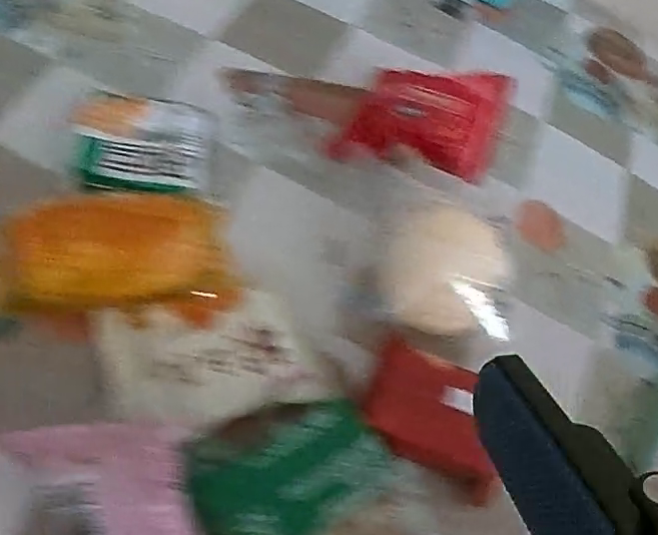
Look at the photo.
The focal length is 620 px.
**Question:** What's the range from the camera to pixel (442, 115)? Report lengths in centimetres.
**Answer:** 28.5 centimetres

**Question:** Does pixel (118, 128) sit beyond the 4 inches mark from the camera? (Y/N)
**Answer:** Y

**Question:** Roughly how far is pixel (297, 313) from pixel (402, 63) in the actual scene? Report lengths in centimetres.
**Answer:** 17.5 centimetres

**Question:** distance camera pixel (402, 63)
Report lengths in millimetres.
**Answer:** 361 millimetres

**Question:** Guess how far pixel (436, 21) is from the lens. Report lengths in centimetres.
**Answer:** 38.4 centimetres

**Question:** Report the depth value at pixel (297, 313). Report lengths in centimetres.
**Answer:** 28.2 centimetres

